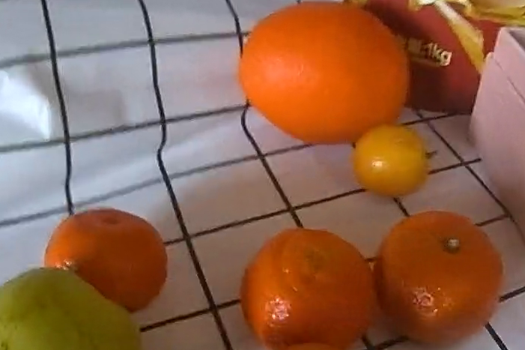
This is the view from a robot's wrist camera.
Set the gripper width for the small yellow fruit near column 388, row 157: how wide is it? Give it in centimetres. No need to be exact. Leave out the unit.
3
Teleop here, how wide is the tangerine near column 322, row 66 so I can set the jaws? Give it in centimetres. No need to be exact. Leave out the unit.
8
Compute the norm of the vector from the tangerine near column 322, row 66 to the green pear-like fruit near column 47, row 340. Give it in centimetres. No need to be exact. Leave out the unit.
16
